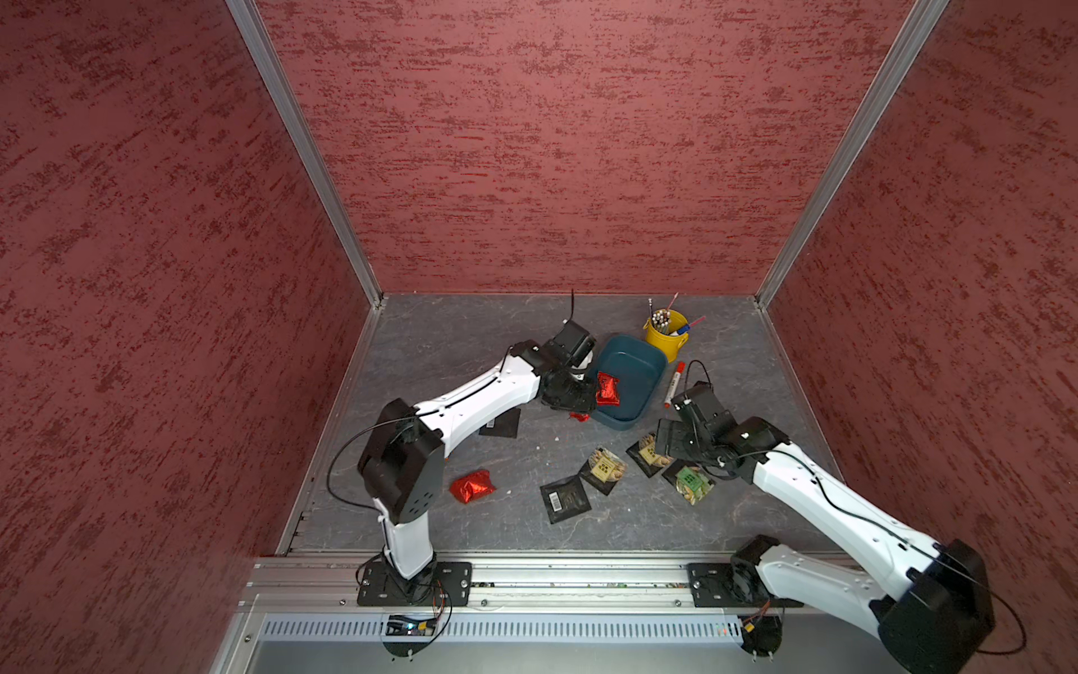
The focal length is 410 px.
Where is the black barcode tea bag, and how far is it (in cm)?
(564, 498), 85.8 cm
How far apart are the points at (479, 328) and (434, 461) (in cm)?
71.7
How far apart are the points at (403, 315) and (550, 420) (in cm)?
54.7
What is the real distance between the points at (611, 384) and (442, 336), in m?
0.49
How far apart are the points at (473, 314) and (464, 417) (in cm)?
71.5
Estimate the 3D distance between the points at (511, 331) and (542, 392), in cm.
54.3
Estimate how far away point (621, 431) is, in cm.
95.8
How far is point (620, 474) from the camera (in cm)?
89.2
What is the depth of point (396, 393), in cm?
102.6
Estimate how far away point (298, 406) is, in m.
0.90
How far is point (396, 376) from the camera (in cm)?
105.5
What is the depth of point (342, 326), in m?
1.09
